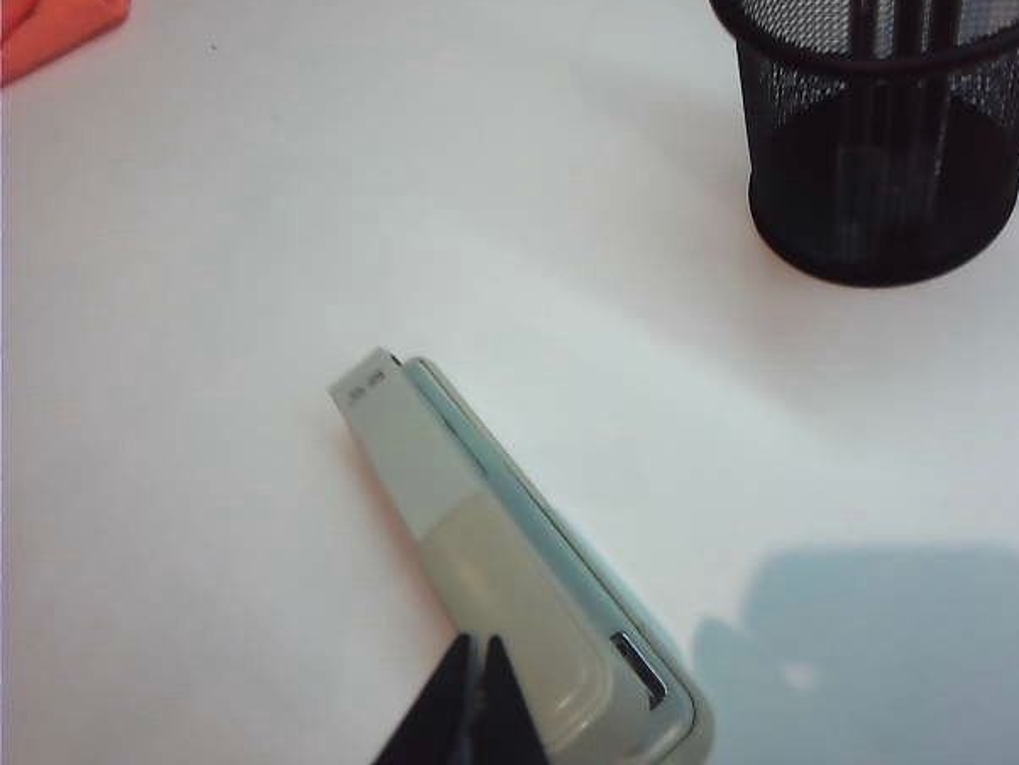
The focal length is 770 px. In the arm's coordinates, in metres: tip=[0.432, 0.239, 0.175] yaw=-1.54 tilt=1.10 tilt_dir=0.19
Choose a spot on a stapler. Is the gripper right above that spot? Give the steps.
Stapler: pixel (510, 545)
Where the gripper would land: (626, 721)
Error right in the image ≈ -0.028 m
Error up in the image ≈ 0.040 m
Image right, in the arm's axes = (cos(yaw), sin(yaw)) = (cos(-1.54), sin(-1.54)) = (0.031, -1.000)
Image up, in the arm's axes = (-sin(yaw), cos(yaw)) = (1.000, 0.031)
Move = error right × image right + error up × image up = -0.028 × (0.031, -1.000) + 0.040 × (1.000, 0.031) = (0.039, 0.029) m
Goal = tip + move = (0.432, 0.239) + (0.039, 0.029) = (0.471, 0.268) m
Distance to move = √(0.039² + 0.029²) = 0.049 m
Lined up (within 0.02 m)? 0.049 ≥ 0.02, so no
